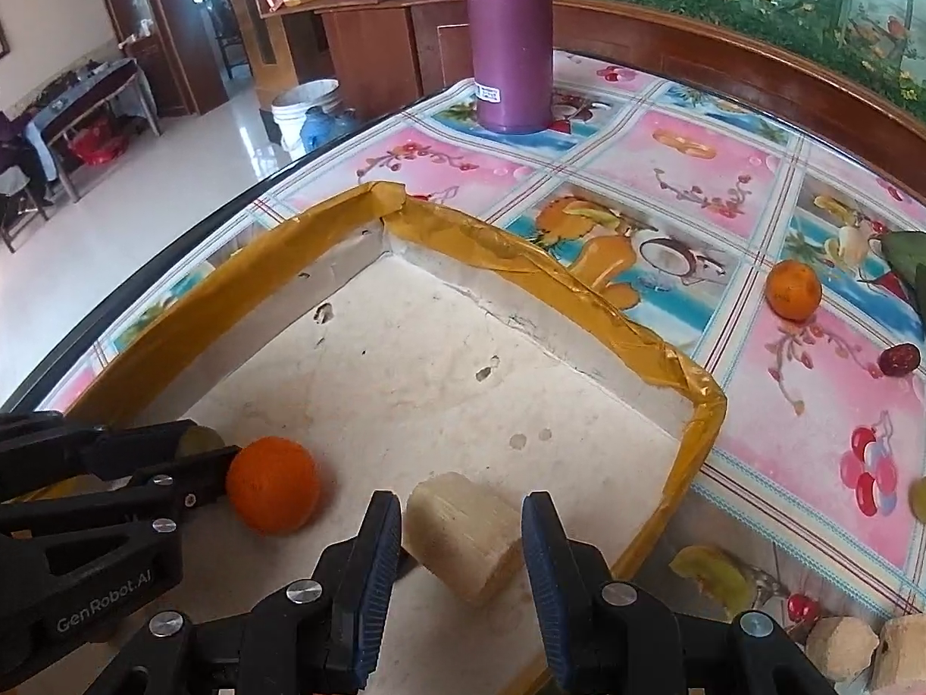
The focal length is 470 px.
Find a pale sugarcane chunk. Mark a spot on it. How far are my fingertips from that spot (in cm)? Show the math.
Where the fingertips would meet: pixel (459, 512), depth ≈ 12.9 cm
Pale sugarcane chunk: pixel (464, 546), depth ≈ 12.5 cm
Ahead = object depth - fingertip depth = 12.5 - 12.9 = -0.4 cm
Right of the fingertips ≈ 0.1 cm
Down from the fingertips ≈ 0.9 cm
Distance = sqrt(ahead^2 + right^2 + down^2) = sqrt((-0.4)^2 + 0.1^2 + 0.9^2) = 1.0 cm
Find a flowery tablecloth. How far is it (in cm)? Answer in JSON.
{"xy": [687, 151], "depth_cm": 29.4}
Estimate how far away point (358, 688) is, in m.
0.065
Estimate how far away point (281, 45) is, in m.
1.485
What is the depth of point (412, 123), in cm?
33.6
